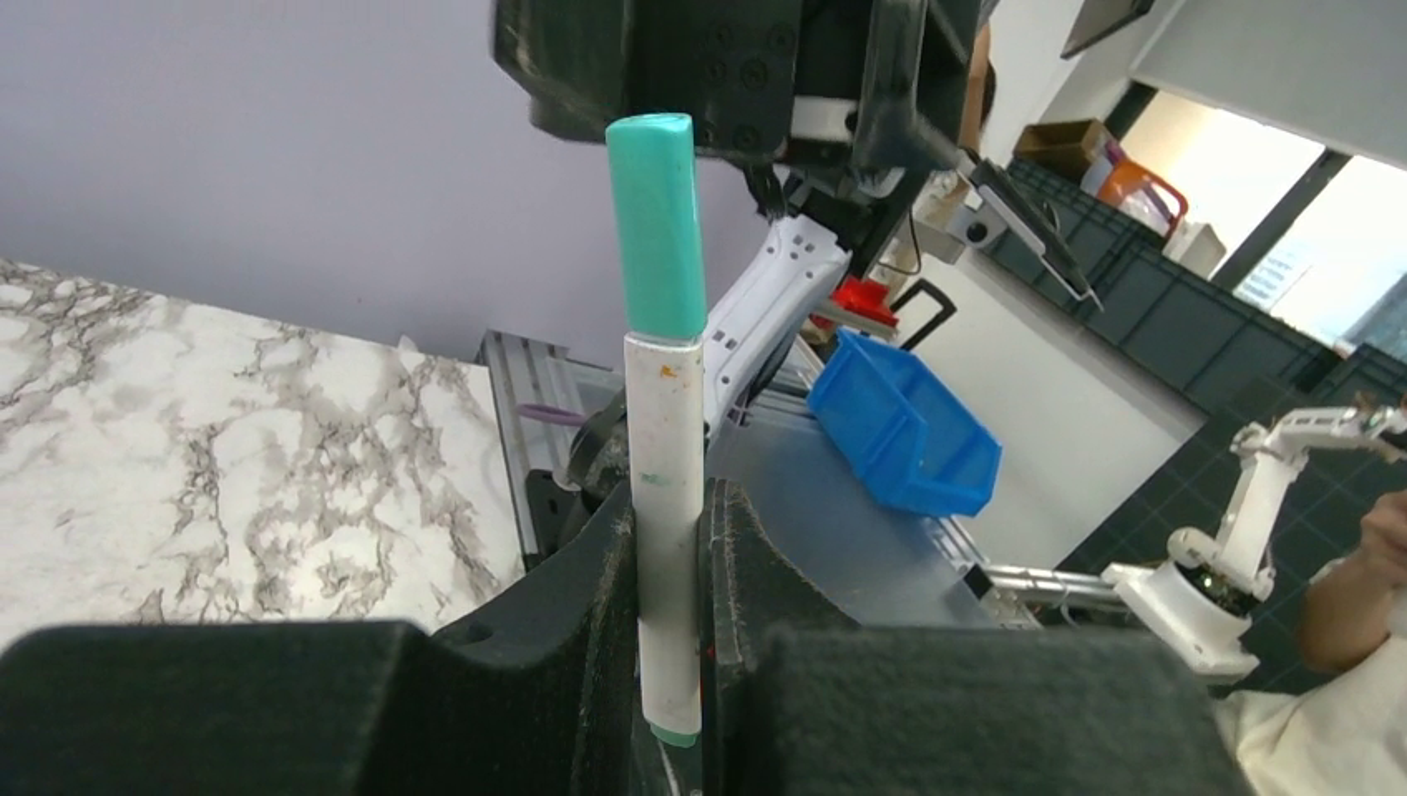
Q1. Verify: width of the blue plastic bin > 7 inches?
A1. Yes.

